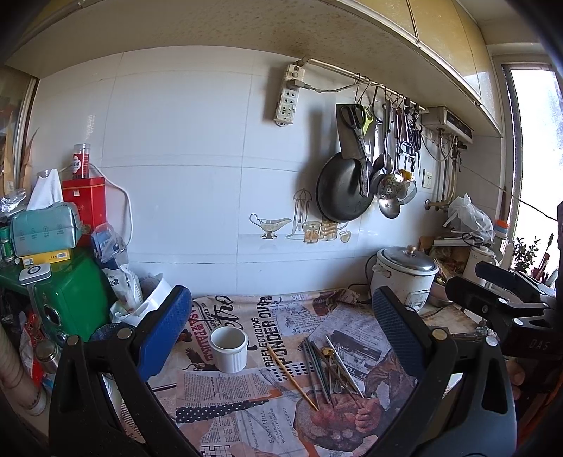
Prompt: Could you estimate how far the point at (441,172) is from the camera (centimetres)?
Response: The camera is 86.1 cm from the point at (441,172).

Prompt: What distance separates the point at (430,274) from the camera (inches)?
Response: 24.0 in.

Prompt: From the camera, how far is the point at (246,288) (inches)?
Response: Maybe 27.6 in.

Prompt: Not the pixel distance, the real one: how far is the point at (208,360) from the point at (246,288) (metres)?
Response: Around 0.290 m, point to point.

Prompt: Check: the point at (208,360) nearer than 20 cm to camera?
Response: No.

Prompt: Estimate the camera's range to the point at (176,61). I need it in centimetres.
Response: I'd estimate 44.5 cm.

